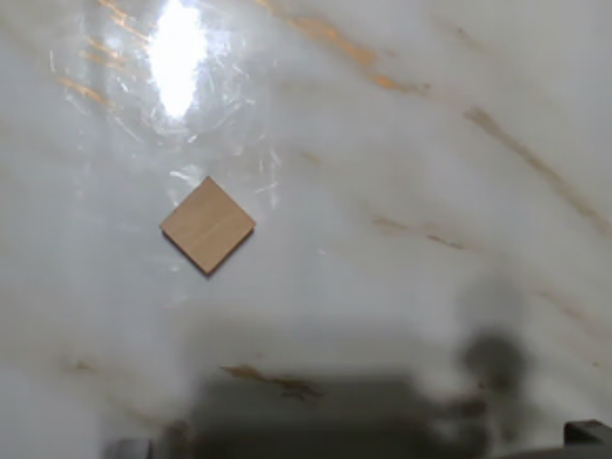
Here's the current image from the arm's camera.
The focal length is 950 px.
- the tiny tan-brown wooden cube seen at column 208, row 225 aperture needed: 3.2 centimetres
